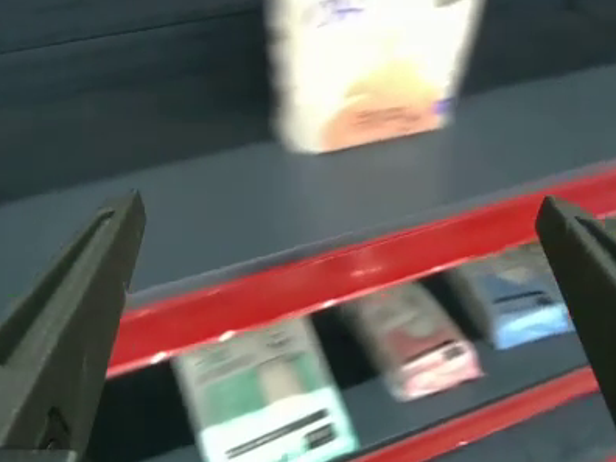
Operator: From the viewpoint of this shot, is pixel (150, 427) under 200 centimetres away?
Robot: Yes.
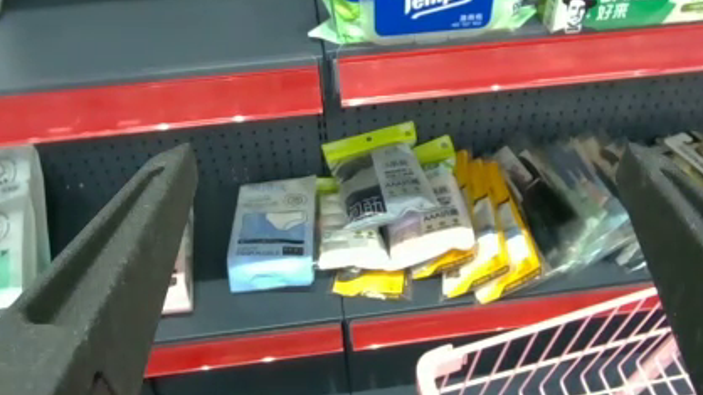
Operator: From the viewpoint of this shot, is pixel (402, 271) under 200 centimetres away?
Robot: Yes.
